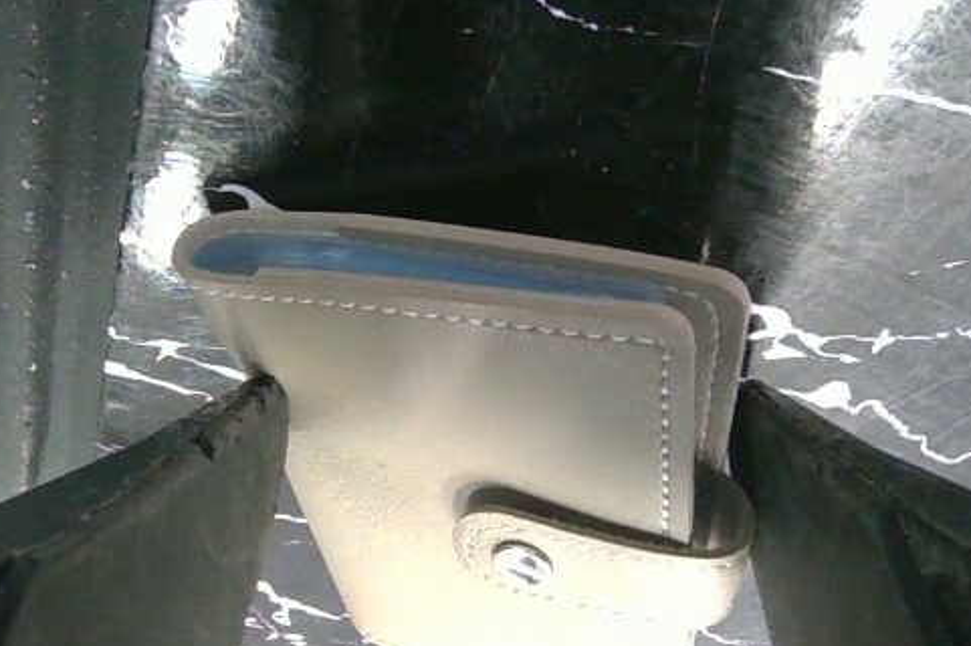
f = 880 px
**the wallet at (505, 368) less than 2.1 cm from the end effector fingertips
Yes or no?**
No.

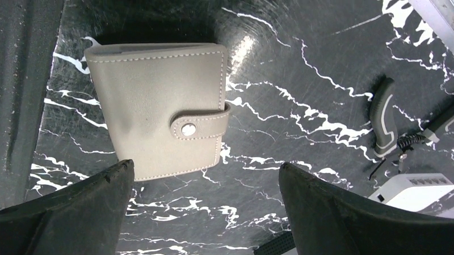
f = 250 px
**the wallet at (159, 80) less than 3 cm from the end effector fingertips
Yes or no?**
No.

